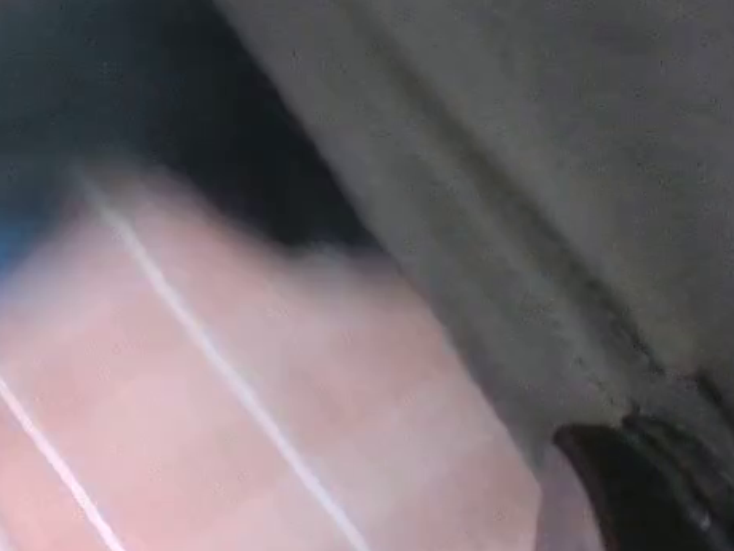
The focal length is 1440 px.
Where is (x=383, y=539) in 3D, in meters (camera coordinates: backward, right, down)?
(-0.331, 0.003, 0.059)

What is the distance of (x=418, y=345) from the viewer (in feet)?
1.08

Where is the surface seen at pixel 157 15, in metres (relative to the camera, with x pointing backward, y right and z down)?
(-0.329, -0.048, -0.060)

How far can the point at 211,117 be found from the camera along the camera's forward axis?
0.34 meters

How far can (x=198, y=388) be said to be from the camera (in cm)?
33.7

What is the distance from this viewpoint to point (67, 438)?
34.2cm

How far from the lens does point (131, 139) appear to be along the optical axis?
1.090 ft

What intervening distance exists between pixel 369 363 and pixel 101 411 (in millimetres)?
65

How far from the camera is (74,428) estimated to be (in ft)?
1.12

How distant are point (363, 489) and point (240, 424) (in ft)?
0.10

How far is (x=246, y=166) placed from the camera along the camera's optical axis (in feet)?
1.09

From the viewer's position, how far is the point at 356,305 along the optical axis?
331 millimetres

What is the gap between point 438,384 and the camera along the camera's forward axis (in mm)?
328

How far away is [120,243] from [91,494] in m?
0.06

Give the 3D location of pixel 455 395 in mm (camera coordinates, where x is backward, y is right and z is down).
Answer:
(-328, 19, 26)
